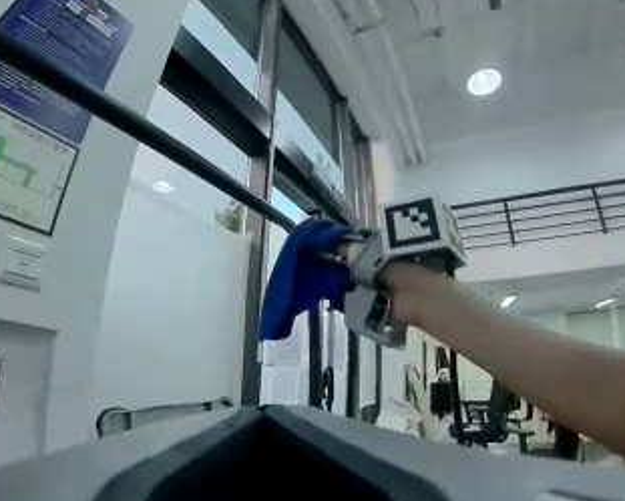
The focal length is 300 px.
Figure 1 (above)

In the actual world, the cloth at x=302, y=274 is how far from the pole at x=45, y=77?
13.5 in
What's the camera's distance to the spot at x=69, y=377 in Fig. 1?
18.2 in
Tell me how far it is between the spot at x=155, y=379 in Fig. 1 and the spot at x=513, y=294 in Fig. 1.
220.2 in
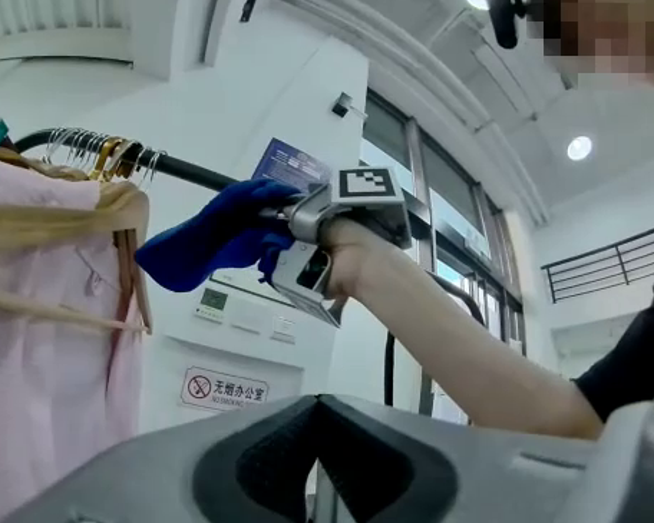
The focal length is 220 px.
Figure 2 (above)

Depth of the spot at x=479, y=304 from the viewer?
76.4 in
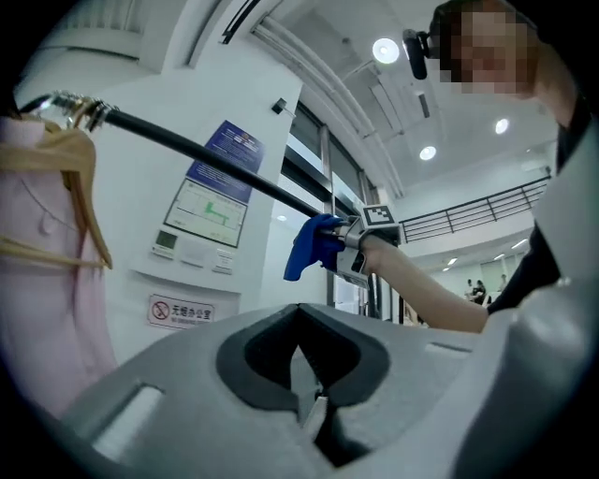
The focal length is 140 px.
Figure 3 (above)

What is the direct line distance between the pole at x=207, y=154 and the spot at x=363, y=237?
11.8 in
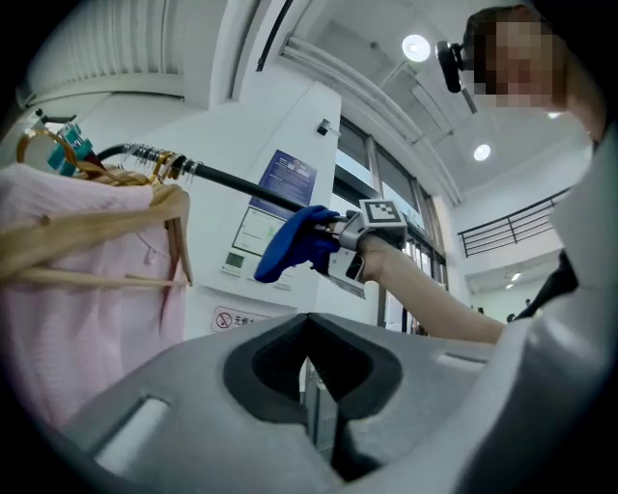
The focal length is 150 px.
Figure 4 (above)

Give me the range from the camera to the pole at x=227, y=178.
9.5 in
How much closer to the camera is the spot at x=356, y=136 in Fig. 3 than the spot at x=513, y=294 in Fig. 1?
81.4 in
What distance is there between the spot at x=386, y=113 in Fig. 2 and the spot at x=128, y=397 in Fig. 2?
135.7 in
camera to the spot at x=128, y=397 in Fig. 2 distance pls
8.8 in
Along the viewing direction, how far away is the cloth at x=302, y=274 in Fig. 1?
14.9 in
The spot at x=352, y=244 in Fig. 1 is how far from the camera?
13.8 in
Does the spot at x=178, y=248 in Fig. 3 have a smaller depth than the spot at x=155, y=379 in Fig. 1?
yes
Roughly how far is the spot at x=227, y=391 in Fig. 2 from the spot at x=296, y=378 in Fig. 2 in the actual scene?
8.4 in
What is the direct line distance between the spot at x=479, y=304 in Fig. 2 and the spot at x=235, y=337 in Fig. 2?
90.7 in
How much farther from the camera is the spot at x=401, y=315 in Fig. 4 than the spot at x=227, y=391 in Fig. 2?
38.0 in
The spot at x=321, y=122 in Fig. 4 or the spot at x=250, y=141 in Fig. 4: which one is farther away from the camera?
the spot at x=321, y=122 in Fig. 4
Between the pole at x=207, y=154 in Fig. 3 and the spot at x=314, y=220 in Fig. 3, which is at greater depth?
the spot at x=314, y=220 in Fig. 3
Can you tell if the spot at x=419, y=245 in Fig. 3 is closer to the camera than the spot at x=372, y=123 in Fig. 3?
no
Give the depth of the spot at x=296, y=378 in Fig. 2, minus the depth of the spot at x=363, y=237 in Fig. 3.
14.3 in
